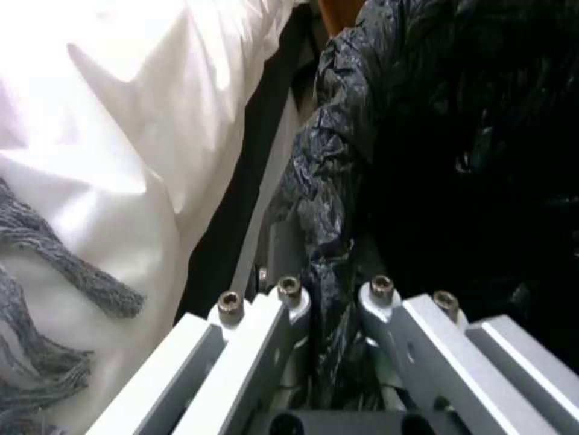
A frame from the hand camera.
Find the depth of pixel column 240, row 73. Looks like 0.418 metres.
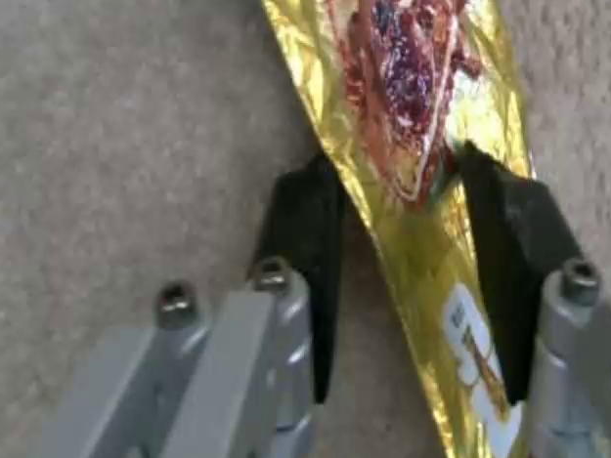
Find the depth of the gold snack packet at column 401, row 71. Looks like 0.121 metres.
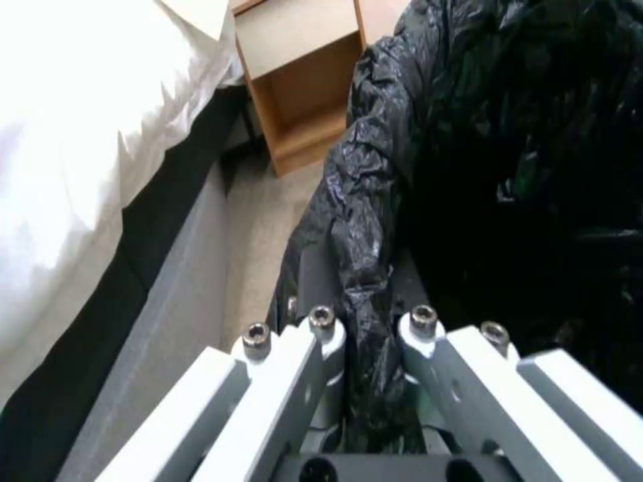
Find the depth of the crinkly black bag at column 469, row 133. Looks like 0.154 metres.
